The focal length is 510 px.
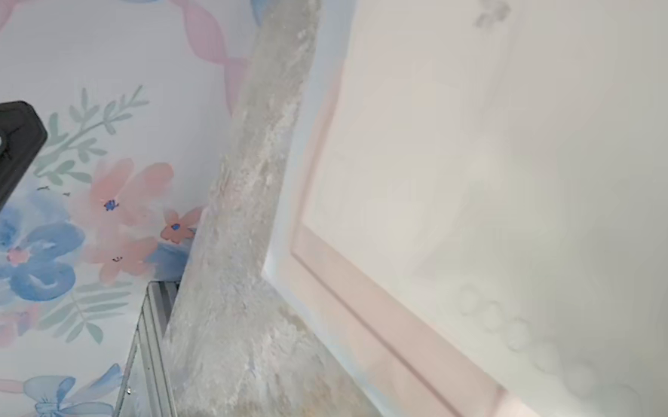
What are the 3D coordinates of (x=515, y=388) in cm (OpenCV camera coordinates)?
(4.0, 3.9, 12.2)

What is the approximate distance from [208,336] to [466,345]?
264 millimetres

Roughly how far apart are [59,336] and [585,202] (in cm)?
53.8

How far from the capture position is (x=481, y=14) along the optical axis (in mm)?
149

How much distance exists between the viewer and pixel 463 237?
0.143 meters

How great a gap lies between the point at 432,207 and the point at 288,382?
144 mm

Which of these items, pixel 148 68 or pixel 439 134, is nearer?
pixel 439 134

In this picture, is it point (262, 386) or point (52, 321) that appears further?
point (52, 321)

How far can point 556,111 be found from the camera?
12.6 centimetres

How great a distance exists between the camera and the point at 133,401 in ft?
1.767

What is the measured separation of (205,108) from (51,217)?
162mm

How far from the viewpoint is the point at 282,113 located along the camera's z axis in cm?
28.4

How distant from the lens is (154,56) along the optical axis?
1.222 ft

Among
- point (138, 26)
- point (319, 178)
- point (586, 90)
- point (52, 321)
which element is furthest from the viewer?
point (52, 321)

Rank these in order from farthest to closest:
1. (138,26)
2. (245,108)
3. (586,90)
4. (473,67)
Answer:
(138,26), (245,108), (473,67), (586,90)

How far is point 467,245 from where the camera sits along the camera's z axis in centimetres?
14.1

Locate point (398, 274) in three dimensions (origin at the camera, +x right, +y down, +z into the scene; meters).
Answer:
(0.018, 0.020, 0.162)

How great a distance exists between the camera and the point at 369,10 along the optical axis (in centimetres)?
19.9

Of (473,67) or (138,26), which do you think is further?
(138,26)

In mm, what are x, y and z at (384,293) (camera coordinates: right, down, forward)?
(15, 26, 166)

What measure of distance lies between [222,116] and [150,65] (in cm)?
7.3

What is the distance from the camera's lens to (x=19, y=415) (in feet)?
1.841
